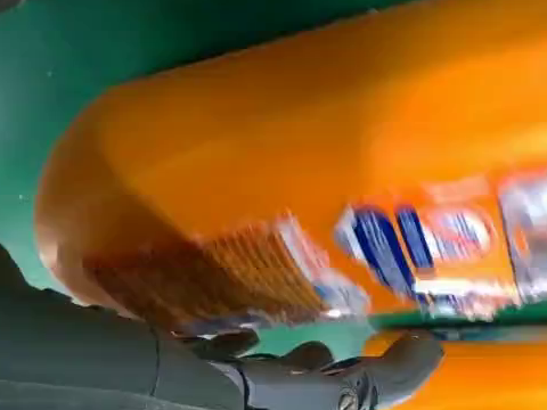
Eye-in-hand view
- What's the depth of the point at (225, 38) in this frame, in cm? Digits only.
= 14.5
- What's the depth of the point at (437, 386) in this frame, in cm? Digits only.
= 30.0
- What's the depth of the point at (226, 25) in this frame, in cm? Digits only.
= 14.1
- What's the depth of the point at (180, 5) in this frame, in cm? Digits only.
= 13.8
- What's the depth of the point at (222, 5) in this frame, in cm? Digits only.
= 13.5
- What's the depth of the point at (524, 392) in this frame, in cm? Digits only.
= 27.5
